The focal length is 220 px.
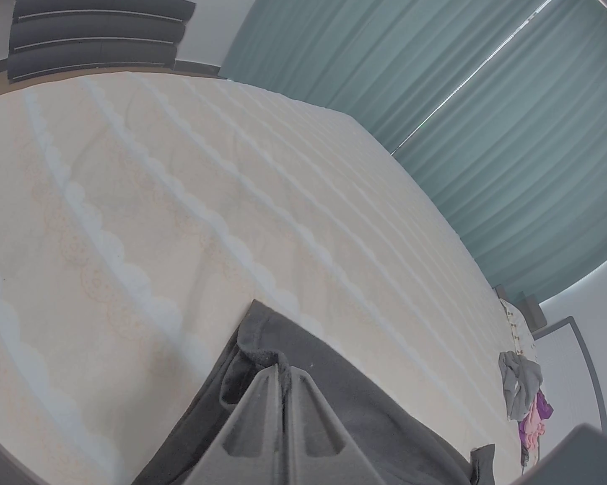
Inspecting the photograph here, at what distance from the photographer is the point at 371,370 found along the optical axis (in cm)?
18.2

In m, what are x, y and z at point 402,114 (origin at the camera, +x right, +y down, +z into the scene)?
(0.660, -0.855, 1.282)

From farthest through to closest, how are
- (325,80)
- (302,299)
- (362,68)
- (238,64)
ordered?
(238,64) > (325,80) > (362,68) > (302,299)

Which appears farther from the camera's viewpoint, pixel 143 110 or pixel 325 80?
pixel 325 80

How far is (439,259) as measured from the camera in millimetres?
534

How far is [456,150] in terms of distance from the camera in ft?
3.951

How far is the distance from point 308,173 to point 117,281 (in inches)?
11.46

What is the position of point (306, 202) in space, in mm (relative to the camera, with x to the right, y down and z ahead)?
(4, -52, 278)

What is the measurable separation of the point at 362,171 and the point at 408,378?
459 mm

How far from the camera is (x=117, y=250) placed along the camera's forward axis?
0.363ft

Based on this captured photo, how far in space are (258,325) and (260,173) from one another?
0.617 feet

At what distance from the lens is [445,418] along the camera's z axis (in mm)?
204

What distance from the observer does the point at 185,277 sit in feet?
0.431

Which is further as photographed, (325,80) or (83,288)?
(325,80)

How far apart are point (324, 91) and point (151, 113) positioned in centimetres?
161.2

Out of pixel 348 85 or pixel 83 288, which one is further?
pixel 348 85

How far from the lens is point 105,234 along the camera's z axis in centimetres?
11.0

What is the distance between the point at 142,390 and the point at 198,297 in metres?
0.066

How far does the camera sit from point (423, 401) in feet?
0.652

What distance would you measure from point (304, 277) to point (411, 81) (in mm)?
1611

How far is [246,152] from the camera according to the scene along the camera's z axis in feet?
0.888

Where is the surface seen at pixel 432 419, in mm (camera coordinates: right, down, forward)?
(161, 206, 191)

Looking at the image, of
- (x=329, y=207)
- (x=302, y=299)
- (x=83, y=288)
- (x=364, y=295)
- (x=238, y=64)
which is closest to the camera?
(x=83, y=288)
